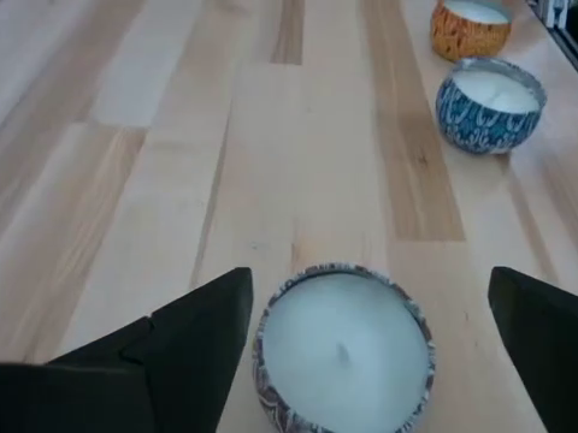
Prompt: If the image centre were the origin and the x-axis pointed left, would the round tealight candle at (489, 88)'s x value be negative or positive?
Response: Negative

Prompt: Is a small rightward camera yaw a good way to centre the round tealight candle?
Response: Yes

